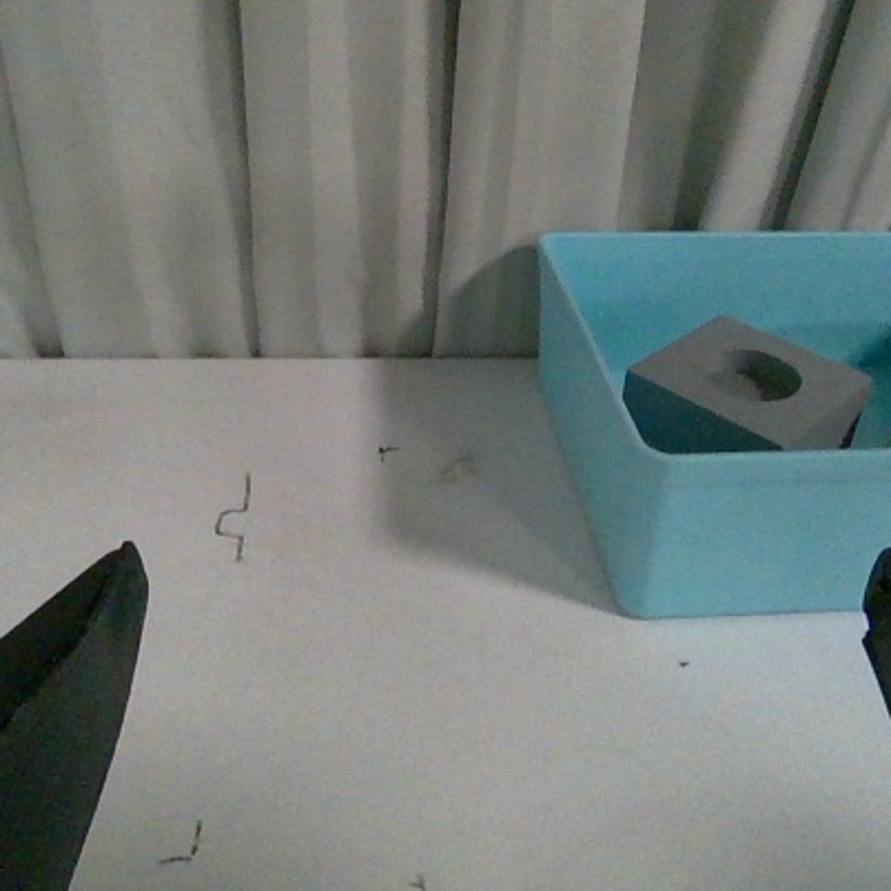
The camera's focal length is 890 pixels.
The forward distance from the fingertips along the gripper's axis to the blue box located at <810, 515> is 22.2cm.
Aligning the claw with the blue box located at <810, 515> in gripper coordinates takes 16.6cm to the right and 17.5cm down.
